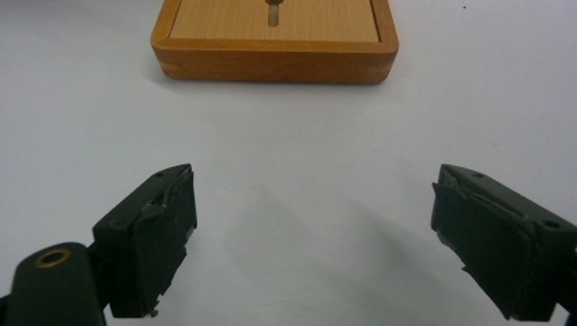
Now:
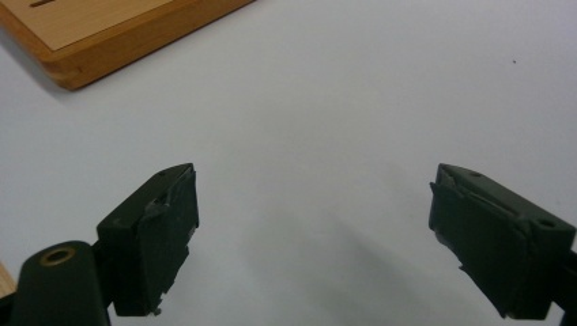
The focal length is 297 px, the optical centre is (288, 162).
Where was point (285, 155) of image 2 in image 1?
[221, 117]
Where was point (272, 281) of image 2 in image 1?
[204, 242]
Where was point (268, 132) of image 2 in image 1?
[205, 96]
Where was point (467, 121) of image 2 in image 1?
[412, 71]
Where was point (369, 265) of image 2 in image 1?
[303, 219]
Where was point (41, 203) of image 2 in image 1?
out of view
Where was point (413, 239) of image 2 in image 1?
[349, 191]
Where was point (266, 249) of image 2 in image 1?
[198, 211]
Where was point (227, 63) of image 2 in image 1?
hidden
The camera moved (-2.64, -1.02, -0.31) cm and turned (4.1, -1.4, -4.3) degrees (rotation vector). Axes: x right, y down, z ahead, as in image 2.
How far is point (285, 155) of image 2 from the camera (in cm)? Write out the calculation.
Same point in image 1: (221, 117)
Lens distortion: small
With the camera's turn undone = (221, 117) rotated by (-4.1, 1.4, 4.3) degrees = (232, 134)
Disparity in x = 232 - 285 = -53 px
Pixels from centre = 232 - 288 = -56 px
Depth = (focal length * move right - pixels from centre * move ahead) / disparity = (297 * (-2.64) - (-56) * (-0.31)) / (-53) = (-784.08 - 17.36) / (-53) = -801.44 / (-53) = 15.1 cm
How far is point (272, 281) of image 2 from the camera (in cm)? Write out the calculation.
Same point in image 1: (204, 242)
Lens distortion: small
With the camera's turn undone = (204, 242) rotated by (-4.1, 1.4, 4.3) degrees = (203, 258)
Disparity in x = 203 - 272 = -69 px
Pixels from centre = 203 - 288 = -85 px
Depth = (focal length * move right - pixels from centre * move ahead) / disparity = (297 * (-2.64) - (-85) * (-0.31)) / (-69) = (-784.08 - 26.35) / (-69) = -810.43 / (-69) = 11.7 cm
